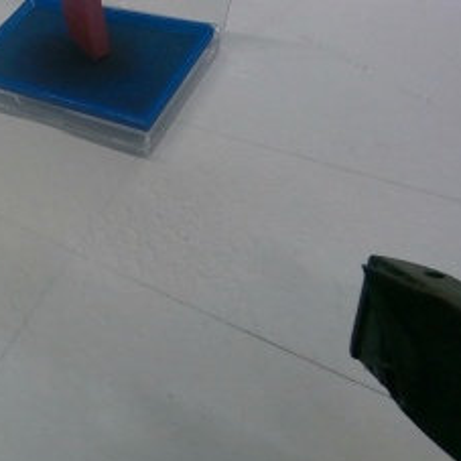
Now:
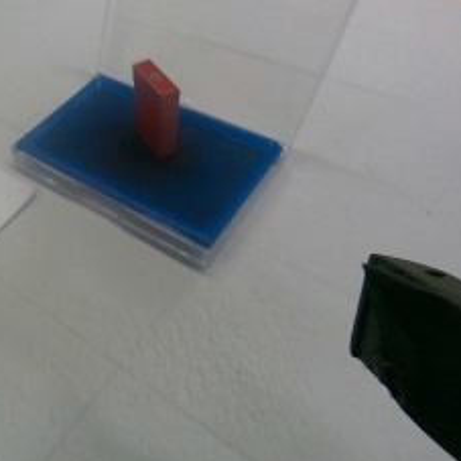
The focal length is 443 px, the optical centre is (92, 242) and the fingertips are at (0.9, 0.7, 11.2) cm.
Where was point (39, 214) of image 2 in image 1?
out of view
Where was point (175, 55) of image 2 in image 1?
out of view
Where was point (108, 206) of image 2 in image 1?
[52, 114]
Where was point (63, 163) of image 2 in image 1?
[3, 81]
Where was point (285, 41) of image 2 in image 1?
out of view
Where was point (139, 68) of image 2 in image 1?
out of view
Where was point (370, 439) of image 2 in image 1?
[312, 275]
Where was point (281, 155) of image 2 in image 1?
[214, 37]
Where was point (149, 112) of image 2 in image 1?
[77, 18]
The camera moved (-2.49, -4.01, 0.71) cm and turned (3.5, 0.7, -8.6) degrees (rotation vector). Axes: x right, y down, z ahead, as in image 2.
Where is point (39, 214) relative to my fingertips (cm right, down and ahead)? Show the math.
Same point in image 1: out of view, so can't triangulate
Depth: about 25.4 cm
Right of the camera = (x - centre x) * depth / focal length = (39 - 92) * 25.4 / 443 = -3.0 cm
Down from the camera = (y - centre y) * depth / focal length = (214 - 242) * 25.4 / 443 = -1.6 cm
From the fingertips = (right, down, depth) - fingertips = (-3.0, -1.6, 25.4) - (0.9, 0.7, 11.2) = (-3.9, -2.3, 14.2) cm
Between the fingers? no
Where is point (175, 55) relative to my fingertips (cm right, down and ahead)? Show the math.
Same point in image 1: out of view, so can't triangulate
Depth: about 31.4 cm
Right of the camera = (x - centre x) * depth / focal length = (175 - 92) * 31.4 / 443 = 5.9 cm
Down from the camera = (y - centre y) * depth / focal length = (55 - 242) * 31.4 / 443 = -13.3 cm
From the fingertips = (right, down, depth) - fingertips = (5.9, -13.3, 31.4) - (0.9, 0.7, 11.2) = (5.0, -14.0, 20.2) cm
Between the fingers? no
